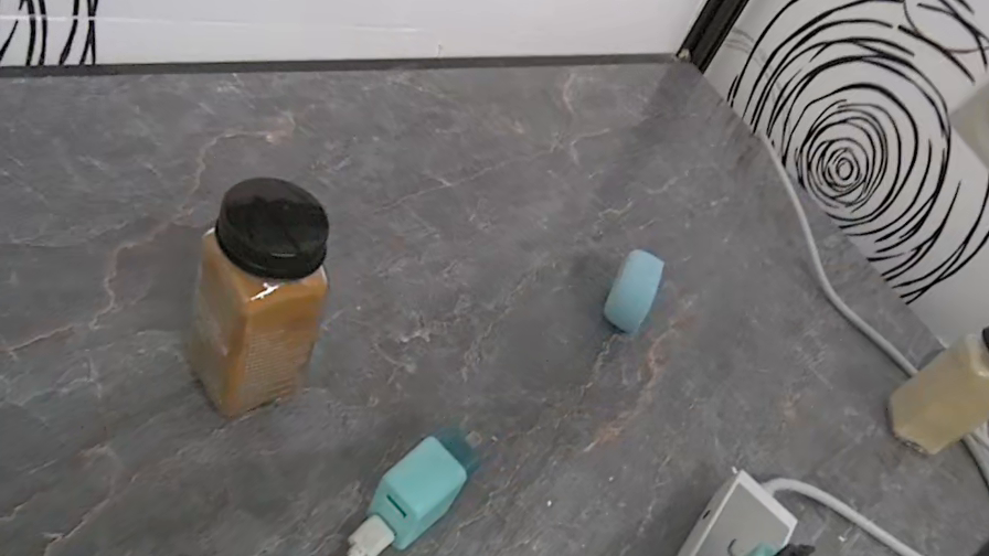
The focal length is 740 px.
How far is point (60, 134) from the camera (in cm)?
41.1
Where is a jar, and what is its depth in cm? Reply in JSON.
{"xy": [261, 288], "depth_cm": 30.3}
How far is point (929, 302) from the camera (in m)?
0.751
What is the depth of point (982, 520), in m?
0.564
